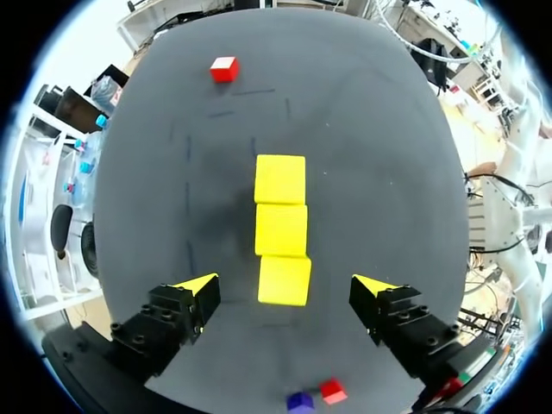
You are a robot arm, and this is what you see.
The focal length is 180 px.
Which one is deeper in the image, the small yellow cube seen at column 280, row 226 or the red cube seen at column 225, row 68? Format: JSON
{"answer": "red cube"}
Test: the small yellow cube seen at column 280, row 226 width greater than 2 centimeters? Format: JSON
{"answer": true}
Next, the distance between the red cube seen at column 225, row 68 and the small yellow cube seen at column 280, row 226. Give it in centimeters. Roughly is fine. Format: JSON
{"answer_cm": 23}
